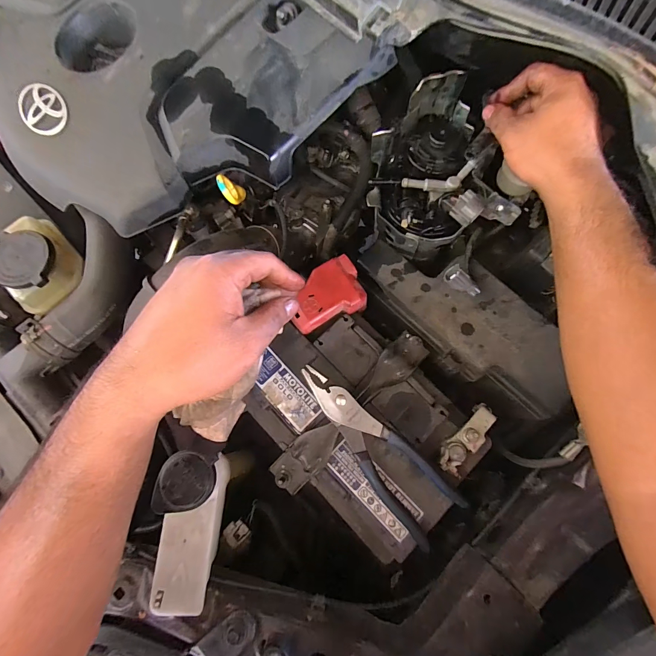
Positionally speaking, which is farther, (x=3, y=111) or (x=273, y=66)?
(x=3, y=111)

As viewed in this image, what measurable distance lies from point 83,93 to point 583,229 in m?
0.509

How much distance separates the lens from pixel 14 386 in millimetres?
351

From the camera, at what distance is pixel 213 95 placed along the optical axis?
13.98 inches

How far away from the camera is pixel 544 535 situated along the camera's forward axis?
30.6 centimetres

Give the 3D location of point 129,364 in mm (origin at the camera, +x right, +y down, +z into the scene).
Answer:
(-110, 20, 188)

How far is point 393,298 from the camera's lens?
41.5cm

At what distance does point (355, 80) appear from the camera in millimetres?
356

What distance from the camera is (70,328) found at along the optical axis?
36.9 cm

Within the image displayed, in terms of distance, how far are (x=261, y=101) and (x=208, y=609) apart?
486mm

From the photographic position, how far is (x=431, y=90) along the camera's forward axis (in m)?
0.417

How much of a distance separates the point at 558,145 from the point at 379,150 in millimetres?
172

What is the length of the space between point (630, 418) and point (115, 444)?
314mm

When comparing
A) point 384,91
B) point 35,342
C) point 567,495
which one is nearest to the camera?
point 567,495

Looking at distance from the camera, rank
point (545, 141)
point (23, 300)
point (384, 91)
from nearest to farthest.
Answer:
point (545, 141)
point (23, 300)
point (384, 91)

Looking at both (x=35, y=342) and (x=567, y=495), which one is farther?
(x=35, y=342)

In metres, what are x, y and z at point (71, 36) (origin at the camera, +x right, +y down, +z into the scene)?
(-0.293, -0.333, 0.389)

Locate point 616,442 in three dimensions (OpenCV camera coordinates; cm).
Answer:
(19.2, 7.7, 22.7)

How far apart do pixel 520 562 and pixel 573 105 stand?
39.1cm

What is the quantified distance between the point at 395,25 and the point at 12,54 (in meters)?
0.446

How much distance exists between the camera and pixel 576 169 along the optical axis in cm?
26.8

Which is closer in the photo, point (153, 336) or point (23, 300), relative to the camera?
point (153, 336)

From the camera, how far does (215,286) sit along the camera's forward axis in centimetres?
20.4
